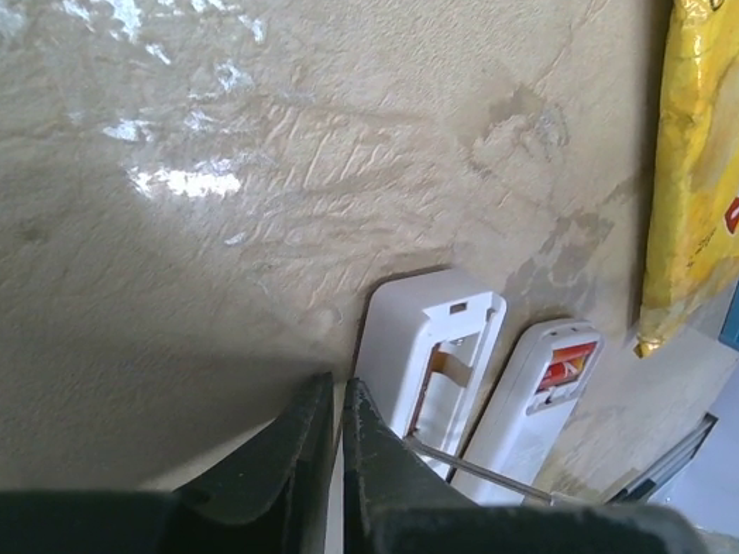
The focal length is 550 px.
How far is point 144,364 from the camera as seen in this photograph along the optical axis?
0.110 m

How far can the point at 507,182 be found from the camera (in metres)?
0.163

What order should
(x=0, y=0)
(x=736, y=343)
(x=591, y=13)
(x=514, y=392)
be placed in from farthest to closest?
1. (x=736, y=343)
2. (x=514, y=392)
3. (x=591, y=13)
4. (x=0, y=0)

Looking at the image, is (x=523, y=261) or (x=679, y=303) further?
(x=679, y=303)

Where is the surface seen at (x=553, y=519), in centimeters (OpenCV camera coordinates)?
(1.1, 1.5, 3.3)

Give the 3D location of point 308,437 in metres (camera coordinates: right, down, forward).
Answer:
(-0.011, 0.029, 0.099)

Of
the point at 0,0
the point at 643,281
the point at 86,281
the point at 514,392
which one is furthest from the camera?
the point at 643,281

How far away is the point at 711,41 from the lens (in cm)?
16.5

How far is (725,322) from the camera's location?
0.482m

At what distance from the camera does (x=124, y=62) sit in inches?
3.26

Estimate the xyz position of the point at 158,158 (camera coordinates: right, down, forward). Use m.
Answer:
(-0.036, -0.020, 0.093)

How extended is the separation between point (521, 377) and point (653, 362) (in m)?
0.225

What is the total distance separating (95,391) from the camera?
105mm

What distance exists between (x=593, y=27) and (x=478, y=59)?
0.047 m

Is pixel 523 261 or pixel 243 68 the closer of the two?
pixel 243 68

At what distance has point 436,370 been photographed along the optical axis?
16.4cm

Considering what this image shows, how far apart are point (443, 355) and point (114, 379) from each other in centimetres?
9.1

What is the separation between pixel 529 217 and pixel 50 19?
0.469ft

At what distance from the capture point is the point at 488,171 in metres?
0.154

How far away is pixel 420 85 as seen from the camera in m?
0.123

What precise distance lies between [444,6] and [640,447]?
0.517m

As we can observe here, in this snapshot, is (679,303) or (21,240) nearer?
(21,240)
